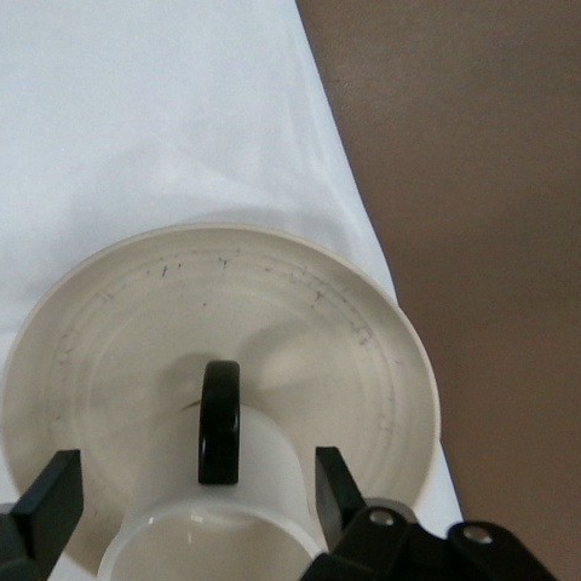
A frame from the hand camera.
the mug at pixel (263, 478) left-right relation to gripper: Right.
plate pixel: (203, 292)
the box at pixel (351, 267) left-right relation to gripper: Not in the image.
